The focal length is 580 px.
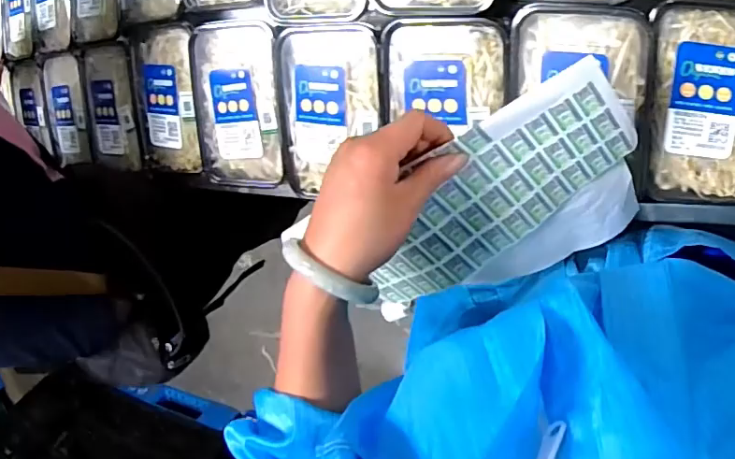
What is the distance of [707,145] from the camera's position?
419mm

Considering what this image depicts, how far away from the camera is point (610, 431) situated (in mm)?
206

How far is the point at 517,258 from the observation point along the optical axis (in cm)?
47.4

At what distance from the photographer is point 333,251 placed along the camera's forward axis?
0.36m

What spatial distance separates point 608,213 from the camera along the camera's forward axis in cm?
44.5

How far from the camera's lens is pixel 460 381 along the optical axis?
10.86 inches

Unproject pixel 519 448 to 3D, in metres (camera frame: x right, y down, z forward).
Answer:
(0.052, 0.083, 0.201)

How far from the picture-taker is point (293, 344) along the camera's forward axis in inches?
14.82

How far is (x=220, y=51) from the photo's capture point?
1.983 ft

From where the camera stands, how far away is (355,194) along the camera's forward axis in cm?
35.7
